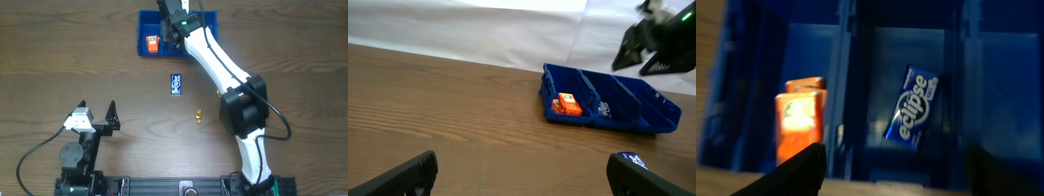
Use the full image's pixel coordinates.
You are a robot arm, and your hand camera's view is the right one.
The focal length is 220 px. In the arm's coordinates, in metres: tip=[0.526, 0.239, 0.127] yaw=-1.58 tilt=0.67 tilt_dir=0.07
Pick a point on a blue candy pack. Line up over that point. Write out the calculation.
Blue candy pack: pixel (912, 116)
Going straight down, the gripper lands at: (905, 130)
Error right in the image ≈ 0.007 m
Error up in the image ≈ 0.013 m
Image right, in the arm's axes = (cos(yaw), sin(yaw)) = (cos(-1.58), sin(-1.58)) = (-0.009, -1.000)
Image up, in the arm's axes = (-sin(yaw), cos(yaw)) = (1.000, -0.009)
Move = error right × image right + error up × image up = 0.007 × (-0.009, -1.000) + 0.013 × (1.000, -0.009) = (0.013, -0.007) m
Target = tip + move = (0.526, 0.239) + (0.013, -0.007) = (0.539, 0.232) m
Distance to move = √(0.013² + (-0.007)²) = 0.015 m
Already lined up (within 0.02 m)? 0.015 < 0.02, so yes
